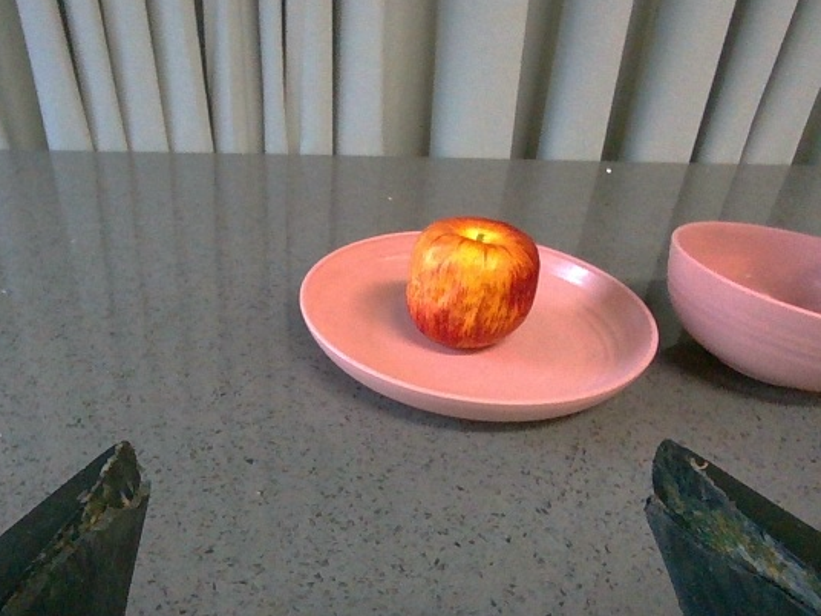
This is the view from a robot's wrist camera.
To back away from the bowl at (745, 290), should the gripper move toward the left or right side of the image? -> Left.
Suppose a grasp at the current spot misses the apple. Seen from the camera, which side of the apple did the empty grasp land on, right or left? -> Left.
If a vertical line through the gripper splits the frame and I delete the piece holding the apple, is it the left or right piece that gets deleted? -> Right.
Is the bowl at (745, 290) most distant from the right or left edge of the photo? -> Left.
